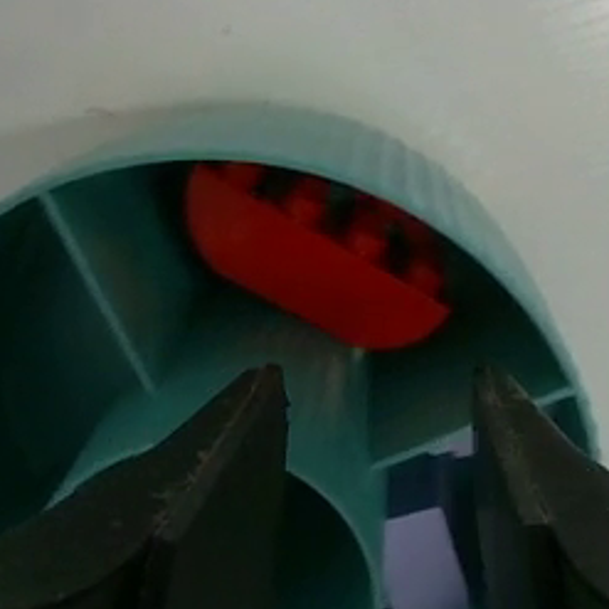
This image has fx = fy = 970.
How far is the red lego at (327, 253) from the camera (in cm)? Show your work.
True size ≈ 6.3 cm
Opposite edges: (189, 179), (448, 317)
Size in pixels = √((448 - 189)² + (317 - 179)²) = 293 px
Distance = focal length · true size / size in pixels = 970 · 6.3 / 293 = 20.9 cm
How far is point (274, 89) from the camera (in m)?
0.26
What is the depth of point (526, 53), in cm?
25.5
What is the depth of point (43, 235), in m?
0.24
